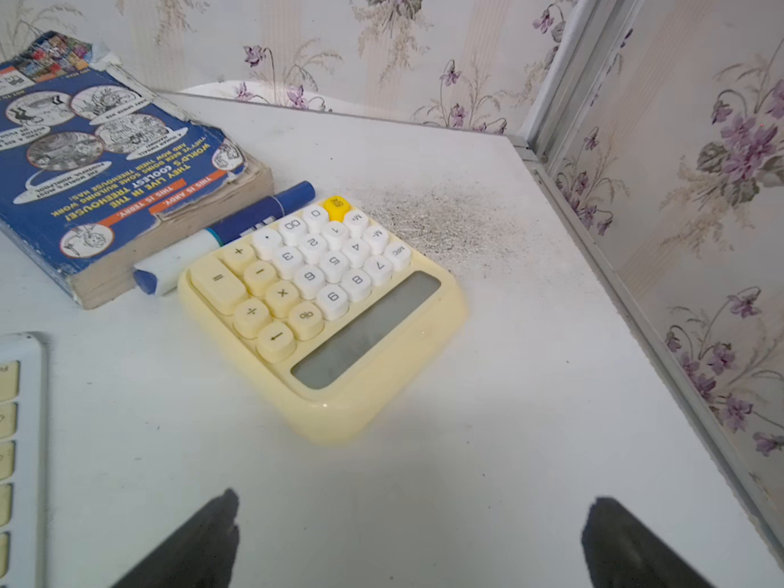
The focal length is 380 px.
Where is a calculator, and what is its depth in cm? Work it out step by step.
Location: (327, 307)
Endpoints: (253, 231), (404, 385)
Apparent size = √((404 - 253)² + (385 - 231)²) = 216 px
True size ≈ 12.6 cm
Depth = focal length × true size / apparent size = 380 × 12.6 / 216 = 22.2 cm
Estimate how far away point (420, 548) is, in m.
0.169
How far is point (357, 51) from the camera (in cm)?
42.5
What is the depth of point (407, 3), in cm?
40.4
